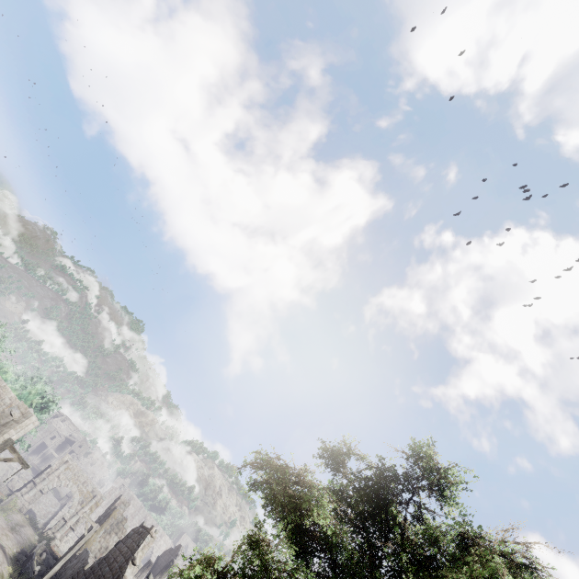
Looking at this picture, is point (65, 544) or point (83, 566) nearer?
point (83, 566)

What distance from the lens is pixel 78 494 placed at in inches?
1416

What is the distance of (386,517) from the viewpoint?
995 centimetres

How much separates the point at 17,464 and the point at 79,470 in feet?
112

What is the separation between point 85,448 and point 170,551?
159 ft

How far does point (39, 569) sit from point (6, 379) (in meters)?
21.7

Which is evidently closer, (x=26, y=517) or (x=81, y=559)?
(x=81, y=559)

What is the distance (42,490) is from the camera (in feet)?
114

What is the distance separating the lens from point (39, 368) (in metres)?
65.6

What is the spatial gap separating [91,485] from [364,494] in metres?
42.1

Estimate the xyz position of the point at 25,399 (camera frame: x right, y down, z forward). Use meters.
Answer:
(-28.06, 11.67, 31.24)

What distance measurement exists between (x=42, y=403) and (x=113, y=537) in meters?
15.6

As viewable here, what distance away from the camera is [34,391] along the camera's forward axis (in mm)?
31723

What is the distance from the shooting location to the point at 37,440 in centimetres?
6339

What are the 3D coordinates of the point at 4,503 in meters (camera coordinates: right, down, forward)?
(-27.13, 20.34, 27.93)

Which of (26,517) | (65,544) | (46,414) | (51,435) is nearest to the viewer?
(46,414)

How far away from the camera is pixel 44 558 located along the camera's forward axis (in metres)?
26.9

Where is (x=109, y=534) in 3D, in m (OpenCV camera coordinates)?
(-18.05, 24.67, 29.56)

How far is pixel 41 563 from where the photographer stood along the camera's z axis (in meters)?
26.2

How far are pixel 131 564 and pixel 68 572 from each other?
10939mm

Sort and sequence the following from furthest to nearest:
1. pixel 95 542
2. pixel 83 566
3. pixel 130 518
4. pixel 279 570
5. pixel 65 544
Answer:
1. pixel 130 518
2. pixel 65 544
3. pixel 95 542
4. pixel 83 566
5. pixel 279 570

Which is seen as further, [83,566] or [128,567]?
[83,566]

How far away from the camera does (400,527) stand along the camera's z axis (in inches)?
400
